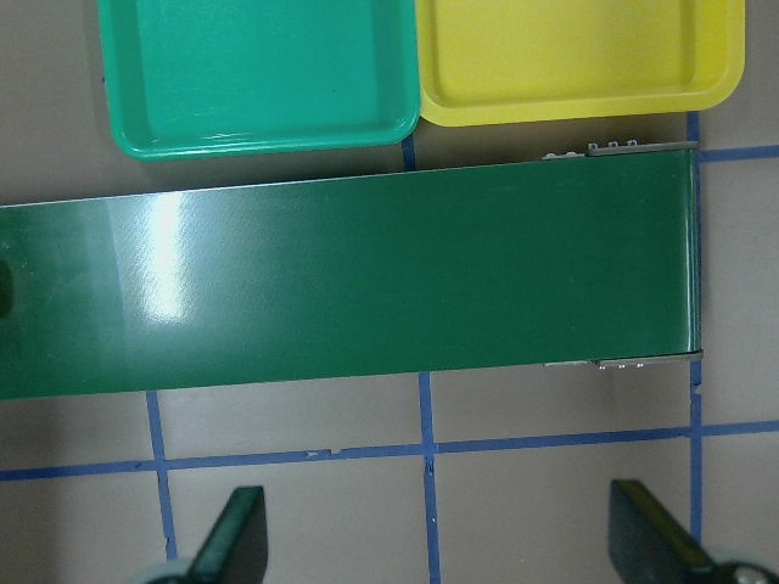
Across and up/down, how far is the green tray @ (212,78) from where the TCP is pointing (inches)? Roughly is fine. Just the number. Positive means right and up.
[-6, 8]
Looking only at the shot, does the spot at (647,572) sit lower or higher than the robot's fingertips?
lower
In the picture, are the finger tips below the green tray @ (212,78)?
yes
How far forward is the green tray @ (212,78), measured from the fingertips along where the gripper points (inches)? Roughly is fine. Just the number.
13
